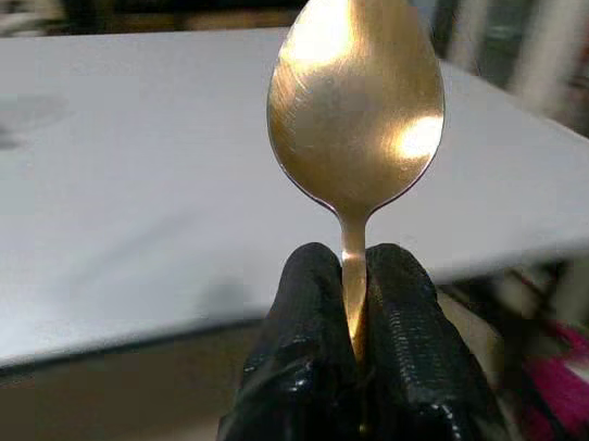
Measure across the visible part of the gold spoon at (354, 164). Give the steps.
True size: about 4.0 cm
Endpoints: (268, 133), (413, 185)
Apparent size = sqrt((413 - 268)^2 + (185 - 133)^2) = 154 px
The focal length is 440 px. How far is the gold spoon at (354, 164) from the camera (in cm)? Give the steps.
Depth = focal length * true size / apparent size = 440 * 4.0 / 154 = 11.4 cm
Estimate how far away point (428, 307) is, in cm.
7.1
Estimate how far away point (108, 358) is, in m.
0.262
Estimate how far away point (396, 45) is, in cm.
11.2
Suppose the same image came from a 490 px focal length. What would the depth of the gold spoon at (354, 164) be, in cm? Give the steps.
Depth = focal length * true size / apparent size = 490 * 4.0 / 154 = 12.7 cm
